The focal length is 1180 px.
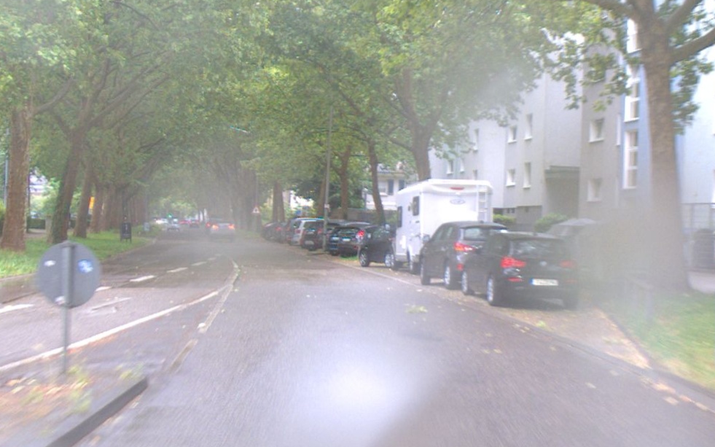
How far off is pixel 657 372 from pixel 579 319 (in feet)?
22.9

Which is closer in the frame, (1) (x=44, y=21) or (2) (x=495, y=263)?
(2) (x=495, y=263)

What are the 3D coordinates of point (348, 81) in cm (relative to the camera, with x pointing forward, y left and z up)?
(5301, 37, 609)

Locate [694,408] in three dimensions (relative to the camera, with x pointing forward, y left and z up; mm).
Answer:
(9875, -2869, -1505)

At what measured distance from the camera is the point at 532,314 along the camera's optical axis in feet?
63.8

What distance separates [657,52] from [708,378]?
13220 mm

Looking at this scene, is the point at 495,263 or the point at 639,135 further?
the point at 639,135

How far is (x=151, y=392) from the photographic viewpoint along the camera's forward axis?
10738mm

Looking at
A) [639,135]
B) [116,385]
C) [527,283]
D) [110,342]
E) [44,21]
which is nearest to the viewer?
[116,385]

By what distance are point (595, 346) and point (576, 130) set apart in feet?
176

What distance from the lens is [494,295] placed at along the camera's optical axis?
77.1ft

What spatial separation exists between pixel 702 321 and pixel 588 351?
2.73 m

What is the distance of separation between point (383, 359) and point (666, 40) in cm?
1266

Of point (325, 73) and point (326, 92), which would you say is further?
point (326, 92)

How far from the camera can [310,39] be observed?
169 ft

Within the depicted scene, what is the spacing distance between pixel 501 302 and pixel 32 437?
1598 cm

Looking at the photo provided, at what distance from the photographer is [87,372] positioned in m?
10.7

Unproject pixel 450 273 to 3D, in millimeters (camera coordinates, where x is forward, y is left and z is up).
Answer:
(28434, -2245, -1141)

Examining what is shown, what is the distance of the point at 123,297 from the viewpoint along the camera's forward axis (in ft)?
72.9

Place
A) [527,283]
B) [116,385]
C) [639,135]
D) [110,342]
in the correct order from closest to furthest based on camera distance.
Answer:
[116,385] < [110,342] < [527,283] < [639,135]

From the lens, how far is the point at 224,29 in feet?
137

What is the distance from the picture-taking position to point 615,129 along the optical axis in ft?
176

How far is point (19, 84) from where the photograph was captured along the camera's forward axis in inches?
1337
